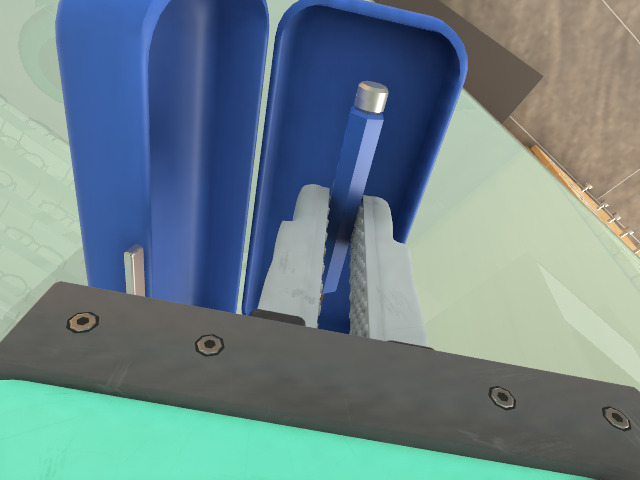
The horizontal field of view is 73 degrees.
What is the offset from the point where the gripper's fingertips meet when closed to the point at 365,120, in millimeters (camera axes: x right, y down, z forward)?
(6, -27, -29)

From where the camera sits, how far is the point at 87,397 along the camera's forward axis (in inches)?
2.35

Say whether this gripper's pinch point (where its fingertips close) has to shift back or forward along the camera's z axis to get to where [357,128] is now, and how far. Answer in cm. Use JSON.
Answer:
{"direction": "back", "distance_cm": 2.6}

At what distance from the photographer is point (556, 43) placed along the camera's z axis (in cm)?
104.1

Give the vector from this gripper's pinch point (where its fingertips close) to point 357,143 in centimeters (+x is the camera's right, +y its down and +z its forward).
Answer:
(0.4, -2.1, -2.4)

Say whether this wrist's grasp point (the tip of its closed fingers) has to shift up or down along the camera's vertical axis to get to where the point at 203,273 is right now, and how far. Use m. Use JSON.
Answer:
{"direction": "down", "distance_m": 0.027}

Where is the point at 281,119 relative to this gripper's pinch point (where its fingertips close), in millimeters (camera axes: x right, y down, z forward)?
(-25, -44, 28)

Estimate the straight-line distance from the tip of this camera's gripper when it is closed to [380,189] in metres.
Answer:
0.052

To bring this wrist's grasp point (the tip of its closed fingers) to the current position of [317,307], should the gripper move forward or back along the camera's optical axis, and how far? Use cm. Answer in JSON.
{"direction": "back", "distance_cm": 6.1}

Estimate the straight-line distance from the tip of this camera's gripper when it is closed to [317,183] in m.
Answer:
0.052

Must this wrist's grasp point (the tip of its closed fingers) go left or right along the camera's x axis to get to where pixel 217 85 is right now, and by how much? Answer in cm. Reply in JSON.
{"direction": "left", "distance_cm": 4.7}

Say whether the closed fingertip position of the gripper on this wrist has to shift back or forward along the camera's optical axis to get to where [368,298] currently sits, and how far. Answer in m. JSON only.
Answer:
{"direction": "back", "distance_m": 0.054}

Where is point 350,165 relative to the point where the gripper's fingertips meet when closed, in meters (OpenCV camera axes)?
(0.002, -0.015, -0.020)

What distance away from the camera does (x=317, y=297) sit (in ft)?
0.349

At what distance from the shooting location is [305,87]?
0.189 metres

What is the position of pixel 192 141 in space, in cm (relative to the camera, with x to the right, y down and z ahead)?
(-5.2, -4.0, 17.4)

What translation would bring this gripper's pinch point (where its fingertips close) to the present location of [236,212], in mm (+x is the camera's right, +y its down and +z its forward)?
(-45, -2, 28)

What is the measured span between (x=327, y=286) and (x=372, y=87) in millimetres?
78
